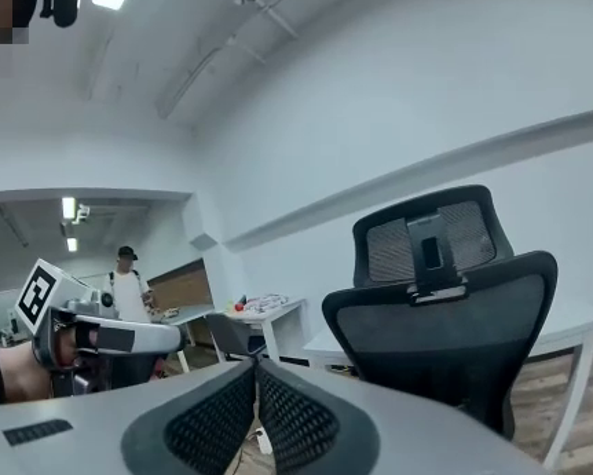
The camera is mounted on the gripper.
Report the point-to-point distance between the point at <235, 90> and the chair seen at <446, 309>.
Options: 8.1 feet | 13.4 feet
8.1 feet
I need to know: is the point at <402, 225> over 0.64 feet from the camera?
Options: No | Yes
Yes
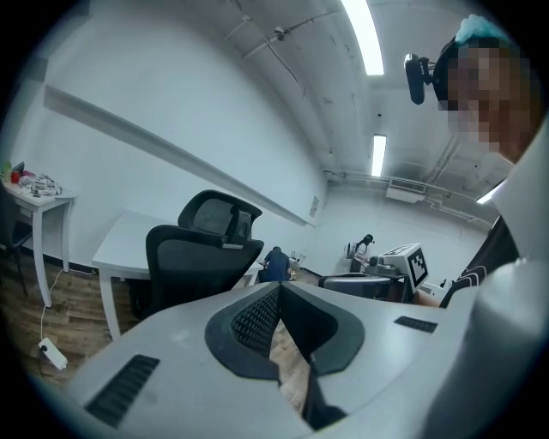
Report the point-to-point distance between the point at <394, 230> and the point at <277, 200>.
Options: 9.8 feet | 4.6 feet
9.8 feet
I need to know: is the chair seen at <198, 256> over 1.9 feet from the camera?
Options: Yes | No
No
